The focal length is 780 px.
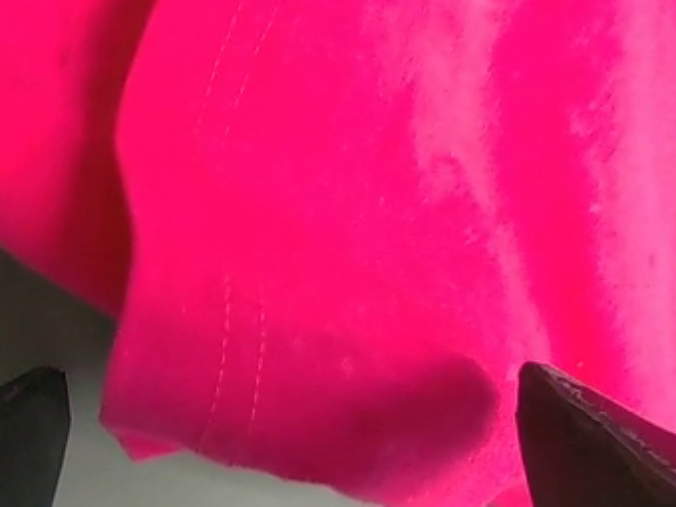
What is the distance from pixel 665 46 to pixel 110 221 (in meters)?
0.151

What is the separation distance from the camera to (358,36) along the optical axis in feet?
0.476

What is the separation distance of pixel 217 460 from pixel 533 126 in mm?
109

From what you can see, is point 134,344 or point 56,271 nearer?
point 134,344

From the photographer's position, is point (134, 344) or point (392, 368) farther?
point (392, 368)

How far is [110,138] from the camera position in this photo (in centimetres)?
12.5

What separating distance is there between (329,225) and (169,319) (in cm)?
4.5

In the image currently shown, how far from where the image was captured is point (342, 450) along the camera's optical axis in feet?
0.414

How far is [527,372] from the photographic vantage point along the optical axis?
0.475 ft

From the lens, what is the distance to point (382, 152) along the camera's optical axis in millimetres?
156

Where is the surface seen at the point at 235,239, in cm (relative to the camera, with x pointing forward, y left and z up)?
(12.2, 1.6, 0.2)

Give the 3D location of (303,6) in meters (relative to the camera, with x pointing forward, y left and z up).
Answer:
(0.135, 0.006, 0.042)

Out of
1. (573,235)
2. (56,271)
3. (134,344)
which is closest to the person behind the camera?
(134,344)

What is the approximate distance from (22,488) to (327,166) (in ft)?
0.256

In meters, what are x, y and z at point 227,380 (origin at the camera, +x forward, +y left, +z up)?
(0.114, 0.016, -0.019)

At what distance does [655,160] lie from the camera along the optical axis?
0.207 metres

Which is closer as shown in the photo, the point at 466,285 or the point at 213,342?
the point at 213,342

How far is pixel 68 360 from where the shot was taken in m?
0.149

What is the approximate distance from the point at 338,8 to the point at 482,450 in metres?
0.087

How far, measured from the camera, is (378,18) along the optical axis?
0.147m

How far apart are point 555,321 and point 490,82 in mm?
64

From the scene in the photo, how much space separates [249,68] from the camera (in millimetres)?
132

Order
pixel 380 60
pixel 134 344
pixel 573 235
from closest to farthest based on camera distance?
pixel 134 344, pixel 380 60, pixel 573 235
